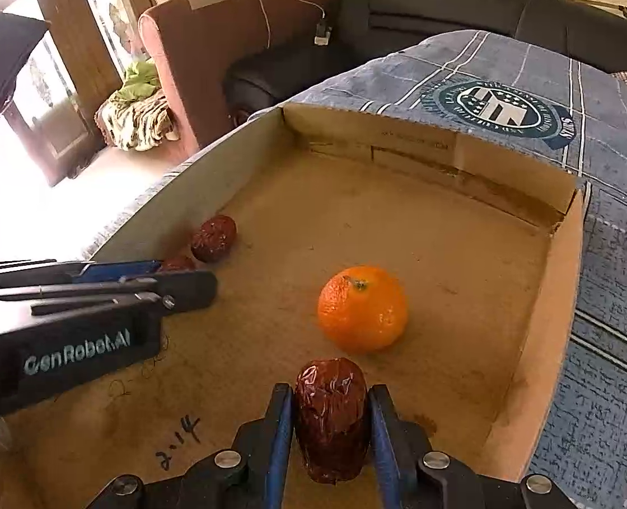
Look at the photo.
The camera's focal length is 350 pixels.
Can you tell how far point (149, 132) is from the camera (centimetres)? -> 159.8
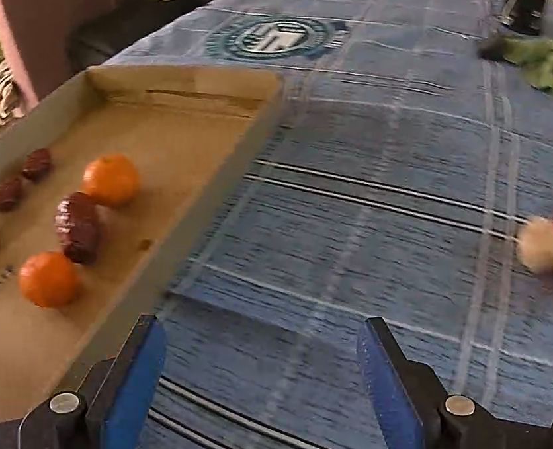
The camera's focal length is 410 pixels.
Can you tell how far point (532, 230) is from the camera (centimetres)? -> 18.4
